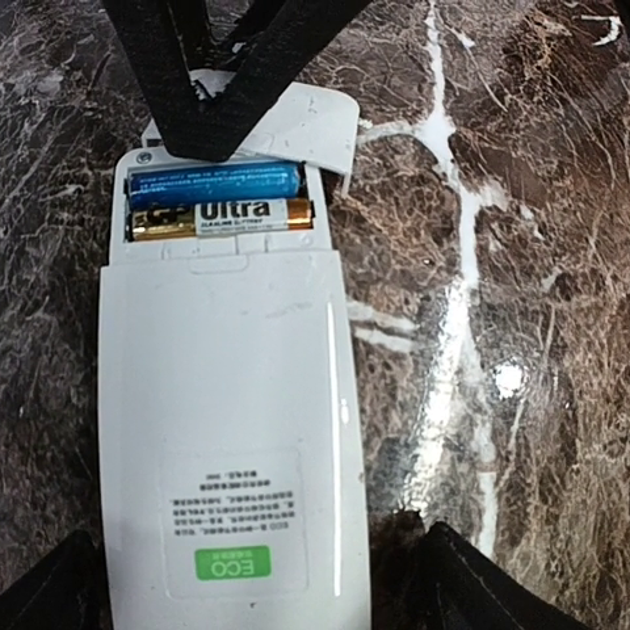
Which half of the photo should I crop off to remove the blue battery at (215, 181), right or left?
left
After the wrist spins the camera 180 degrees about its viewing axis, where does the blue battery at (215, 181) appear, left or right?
right
